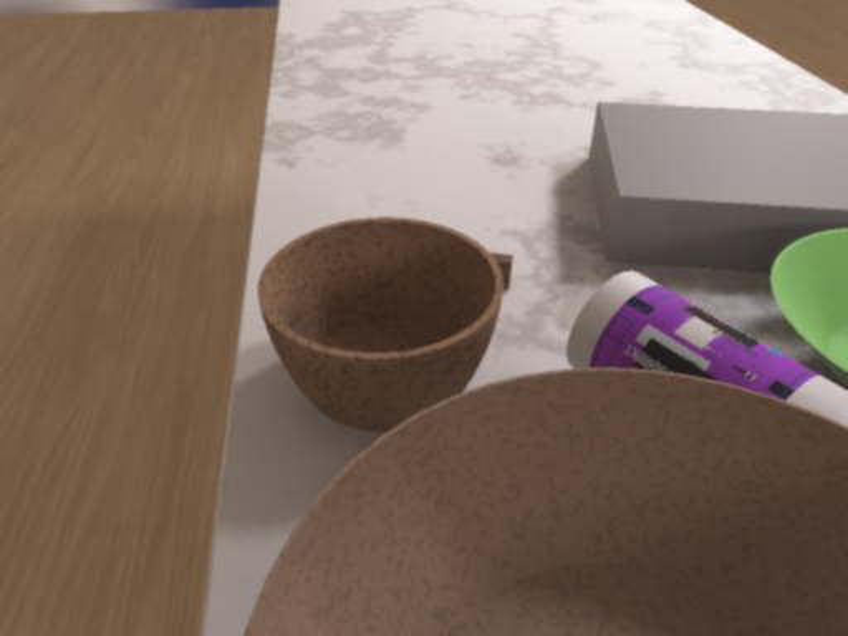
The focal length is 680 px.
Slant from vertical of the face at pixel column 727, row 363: 68 degrees
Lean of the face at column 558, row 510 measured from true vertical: 43 degrees
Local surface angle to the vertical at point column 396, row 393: 12 degrees
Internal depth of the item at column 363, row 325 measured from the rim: 5.6 centimetres
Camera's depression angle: 38 degrees
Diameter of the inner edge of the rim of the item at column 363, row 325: 10.7 centimetres
